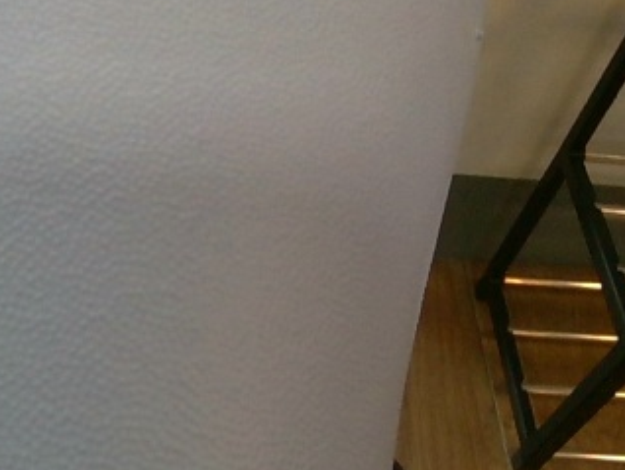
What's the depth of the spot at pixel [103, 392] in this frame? Roughly 2.3 inches
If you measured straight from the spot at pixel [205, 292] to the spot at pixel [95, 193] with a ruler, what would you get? Roughly 0.5 inches
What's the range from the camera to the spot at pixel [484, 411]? Roughly 25.7 inches
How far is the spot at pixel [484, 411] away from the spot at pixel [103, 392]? Roughly 24.6 inches
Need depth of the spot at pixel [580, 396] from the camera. Roughly 21.5 inches
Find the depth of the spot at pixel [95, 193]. Roughly 2.3 inches
